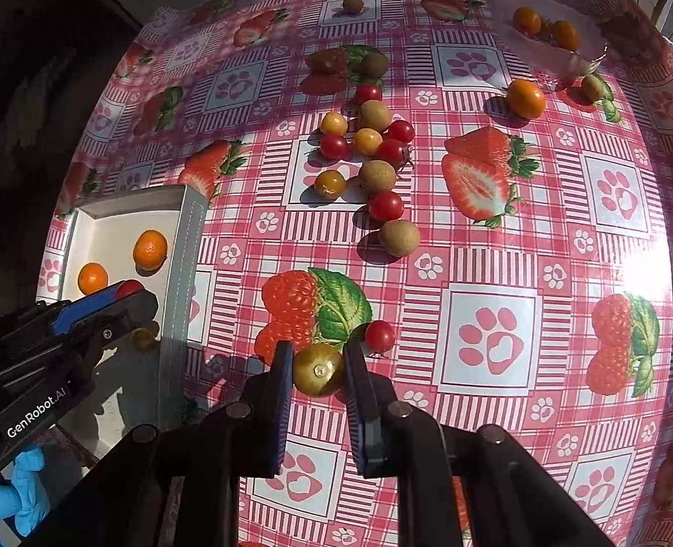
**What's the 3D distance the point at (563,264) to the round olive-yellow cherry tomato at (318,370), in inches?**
7.8

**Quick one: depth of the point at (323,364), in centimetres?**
10.8

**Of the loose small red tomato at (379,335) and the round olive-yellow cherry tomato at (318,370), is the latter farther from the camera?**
no

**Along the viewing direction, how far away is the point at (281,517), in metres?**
0.198

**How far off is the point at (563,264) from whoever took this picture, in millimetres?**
187

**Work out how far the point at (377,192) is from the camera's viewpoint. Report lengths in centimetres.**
21.7

